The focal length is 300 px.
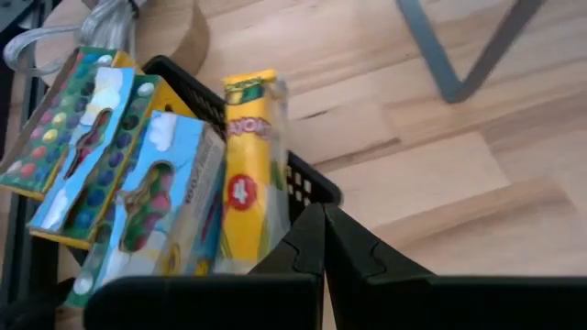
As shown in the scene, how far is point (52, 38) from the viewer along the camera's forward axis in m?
0.250

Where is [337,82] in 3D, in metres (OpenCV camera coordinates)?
(0.032, -0.067, 0.232)

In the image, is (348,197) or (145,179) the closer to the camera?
(145,179)

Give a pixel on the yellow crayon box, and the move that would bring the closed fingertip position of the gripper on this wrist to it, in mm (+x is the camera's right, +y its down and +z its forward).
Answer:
(249, 165), offset (-29, -20, 14)

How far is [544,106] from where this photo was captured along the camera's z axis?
0.663 ft

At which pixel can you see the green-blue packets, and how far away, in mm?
[110,155], 111 mm

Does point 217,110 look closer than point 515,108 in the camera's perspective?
Yes

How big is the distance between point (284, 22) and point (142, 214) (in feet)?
0.724

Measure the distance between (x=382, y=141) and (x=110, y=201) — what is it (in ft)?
0.546

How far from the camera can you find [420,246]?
0.592 feet

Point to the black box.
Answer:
(307,179)

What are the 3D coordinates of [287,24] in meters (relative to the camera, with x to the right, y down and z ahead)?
(-0.007, -0.126, 0.261)

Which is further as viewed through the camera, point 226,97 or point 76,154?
point 226,97

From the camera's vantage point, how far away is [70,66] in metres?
0.138

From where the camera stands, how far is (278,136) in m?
0.140

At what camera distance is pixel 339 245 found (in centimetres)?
7.5

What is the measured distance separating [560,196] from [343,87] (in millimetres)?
157

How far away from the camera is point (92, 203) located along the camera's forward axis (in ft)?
0.338

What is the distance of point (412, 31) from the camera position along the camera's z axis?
0.239 metres

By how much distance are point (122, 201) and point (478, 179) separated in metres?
0.198
